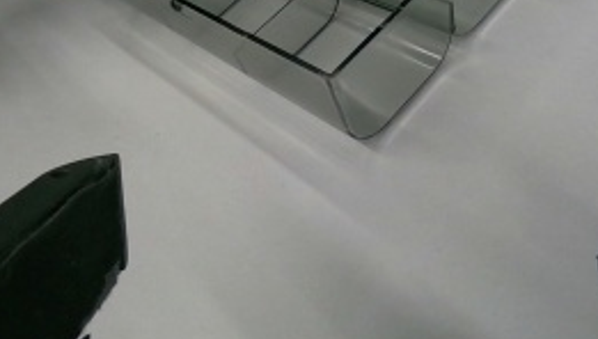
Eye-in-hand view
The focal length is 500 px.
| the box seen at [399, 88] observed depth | 18.5 cm |
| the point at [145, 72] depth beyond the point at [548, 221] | 10.0 cm |
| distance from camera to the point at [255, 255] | 17.9 cm |
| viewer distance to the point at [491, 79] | 18.7 cm |
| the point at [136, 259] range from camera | 19.4 cm |
